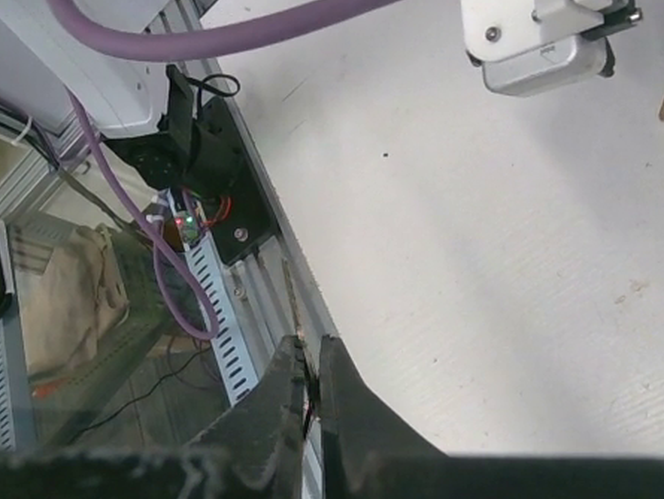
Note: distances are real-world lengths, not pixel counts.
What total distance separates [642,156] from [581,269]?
85 mm

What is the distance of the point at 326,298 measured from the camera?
1.629ft

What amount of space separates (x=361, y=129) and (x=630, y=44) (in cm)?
21.7

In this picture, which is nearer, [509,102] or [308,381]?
[308,381]

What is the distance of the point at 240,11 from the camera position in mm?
677

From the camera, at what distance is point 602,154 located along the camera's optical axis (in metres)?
0.403

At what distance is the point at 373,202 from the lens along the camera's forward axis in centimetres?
49.7

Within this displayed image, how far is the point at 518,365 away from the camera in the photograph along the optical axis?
392 mm

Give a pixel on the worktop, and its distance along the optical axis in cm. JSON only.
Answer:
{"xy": [511, 292], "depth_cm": 41.0}

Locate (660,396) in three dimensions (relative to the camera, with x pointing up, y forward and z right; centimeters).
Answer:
(-8.7, 34.2, 19.5)

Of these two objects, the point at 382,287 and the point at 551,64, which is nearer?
the point at 551,64

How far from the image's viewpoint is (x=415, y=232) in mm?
466

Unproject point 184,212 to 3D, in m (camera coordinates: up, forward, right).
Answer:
(0.040, 0.636, -0.162)

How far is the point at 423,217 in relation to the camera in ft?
1.531

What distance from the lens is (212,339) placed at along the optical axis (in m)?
0.560

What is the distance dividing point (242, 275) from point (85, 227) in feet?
1.905

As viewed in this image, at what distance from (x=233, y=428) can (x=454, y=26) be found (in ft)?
1.592

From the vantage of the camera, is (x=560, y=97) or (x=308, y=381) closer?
(x=308, y=381)
